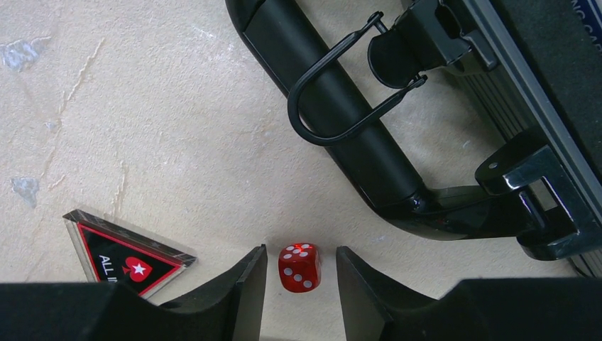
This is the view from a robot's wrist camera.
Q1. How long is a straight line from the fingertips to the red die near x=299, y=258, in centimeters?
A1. 0.5

